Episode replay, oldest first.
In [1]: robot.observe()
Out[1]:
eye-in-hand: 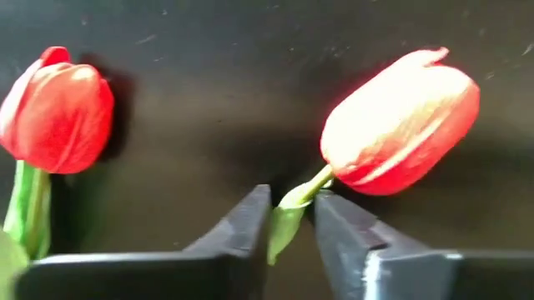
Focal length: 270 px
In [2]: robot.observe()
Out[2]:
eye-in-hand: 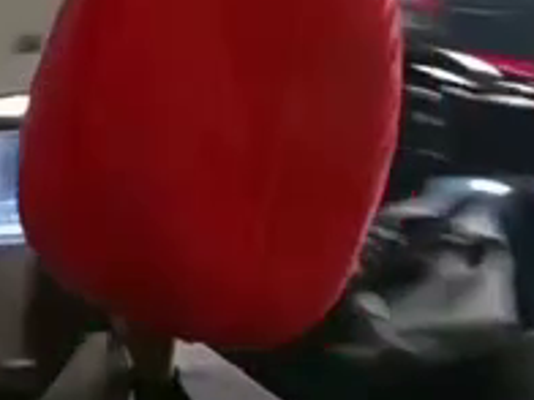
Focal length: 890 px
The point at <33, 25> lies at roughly 274.6 centimetres from the camera.
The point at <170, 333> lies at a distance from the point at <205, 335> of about 0.4 centimetres.
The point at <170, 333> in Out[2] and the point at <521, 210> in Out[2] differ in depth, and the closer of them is the point at <170, 333> in Out[2].
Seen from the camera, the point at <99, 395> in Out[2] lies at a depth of 8.4 centimetres.
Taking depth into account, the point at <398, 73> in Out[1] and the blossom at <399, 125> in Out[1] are 1.8 centimetres apart.
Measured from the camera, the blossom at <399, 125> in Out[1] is 7.7 centimetres away.
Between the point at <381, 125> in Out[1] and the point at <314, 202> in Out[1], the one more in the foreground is the point at <381, 125> in Out[1].
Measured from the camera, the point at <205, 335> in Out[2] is 9.4 centimetres away.
